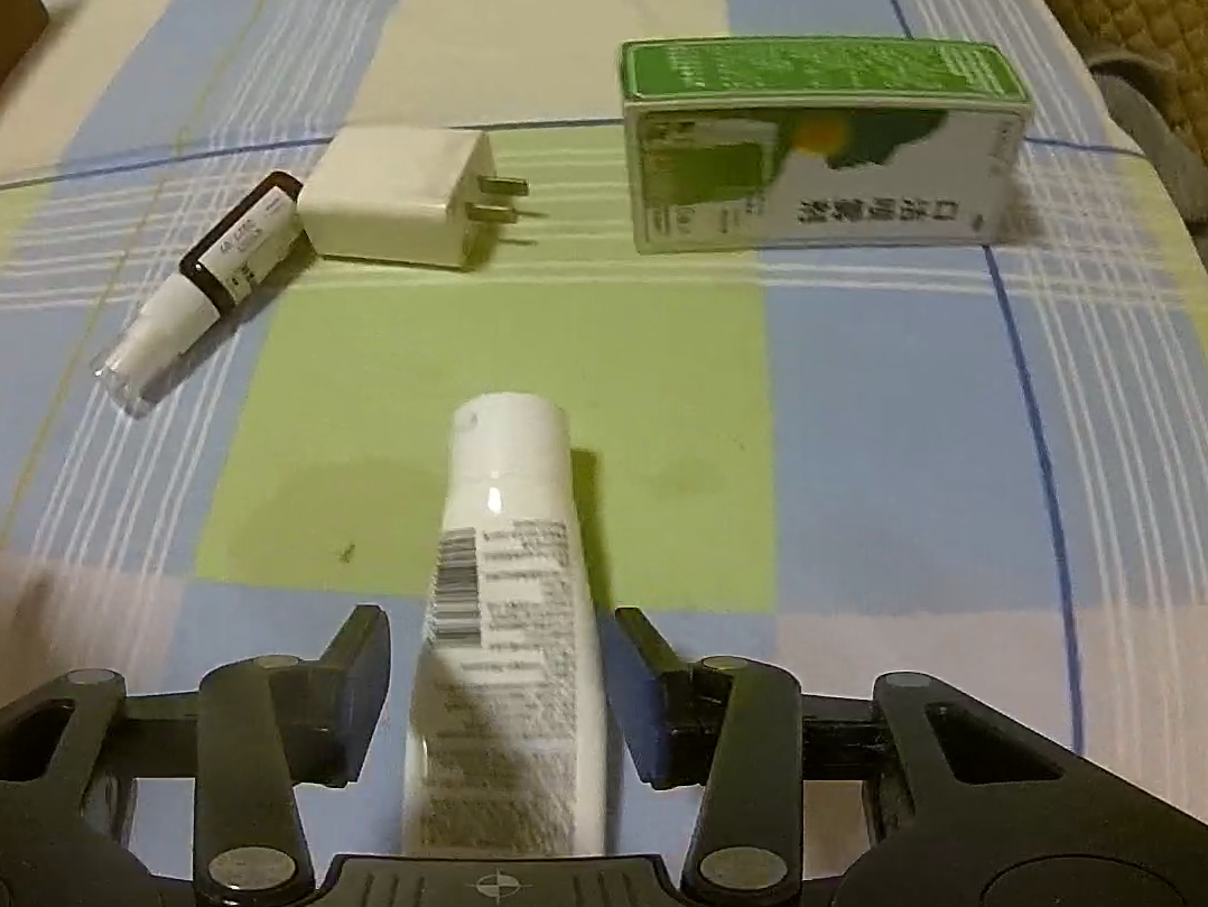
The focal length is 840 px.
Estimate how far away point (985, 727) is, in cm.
7.3
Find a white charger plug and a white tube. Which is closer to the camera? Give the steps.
White charger plug: pixel (389, 194), depth ~ 24.5 cm
White tube: pixel (508, 736), depth ~ 12.8 cm
Depths: 12.8 < 24.5
Answer: white tube
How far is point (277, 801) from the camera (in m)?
0.067
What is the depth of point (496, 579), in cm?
14.1
